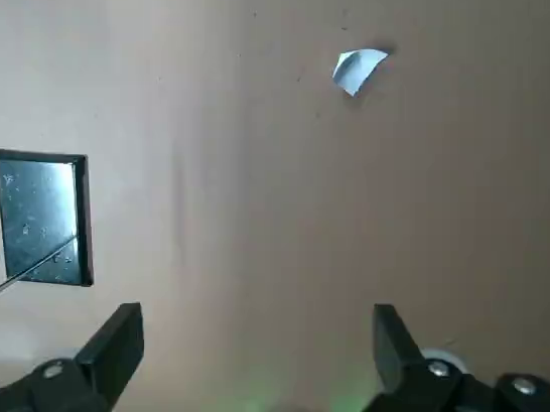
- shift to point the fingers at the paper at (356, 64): Right 4.1 in / up 6.1 in
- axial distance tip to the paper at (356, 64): 15.1 in
